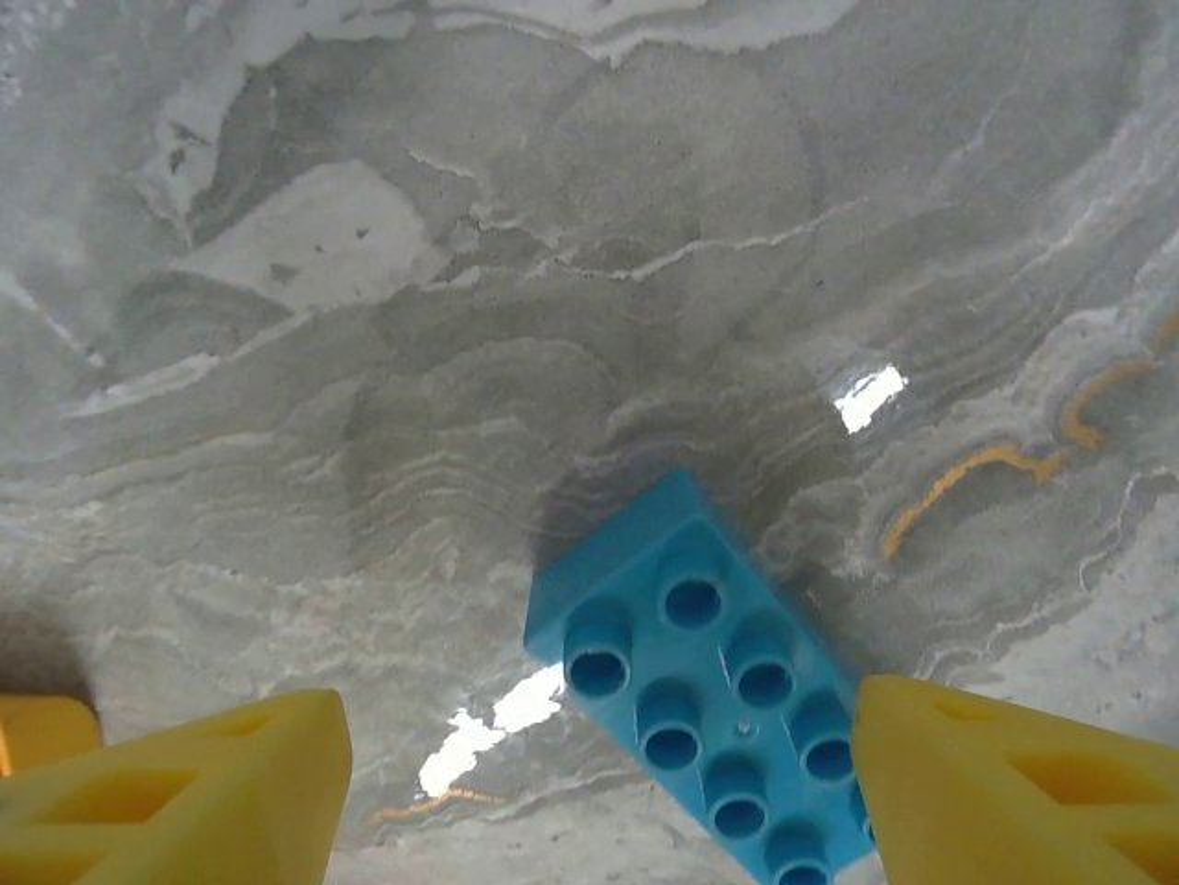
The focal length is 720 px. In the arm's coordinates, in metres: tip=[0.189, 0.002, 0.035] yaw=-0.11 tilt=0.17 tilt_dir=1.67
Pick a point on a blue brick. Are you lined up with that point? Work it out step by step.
Blue brick: pixel (706, 673)
Going straight down, the gripper lands at: (600, 697)
Offset right in the image: about 0.014 m
Offset up in the image: about 0.002 m
Image right, in the arm's axes = (cos(yaw), sin(yaw)) = (cos(-0.11), sin(-0.11)) = (0.994, -0.110)
Image up, in the arm's axes = (-sin(yaw), cos(yaw)) = (0.110, 0.994)
Move = offset right * image right + offset up * image up = 0.014 * (0.994, -0.110) + 0.002 * (0.110, 0.994) = (0.014, 0.000) m
Target = tip + move = (0.189, 0.002) + (0.014, 0.000) = (0.203, 0.002) m
Distance to move = sqrt(0.014^2 + 0.000^2) = 0.014 m
Lined up (within 0.02 m)? 0.014 < 0.02, so yes
